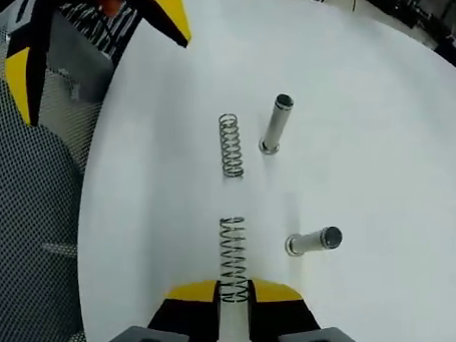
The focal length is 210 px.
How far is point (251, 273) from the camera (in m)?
0.141
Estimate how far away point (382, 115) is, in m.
0.196
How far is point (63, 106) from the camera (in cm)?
16.9
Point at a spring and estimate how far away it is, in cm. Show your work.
Pixel: (233, 257)
Opposite edges: (221, 260), (245, 259)
Size in pixels = sqrt((245 - 221)**2 + (260 - 259)**2) = 24 px
Real size ~ 1.7 cm
Depth = focal length * real size / size in pixels = 210 * 1.7 / 24 = 14.9 cm
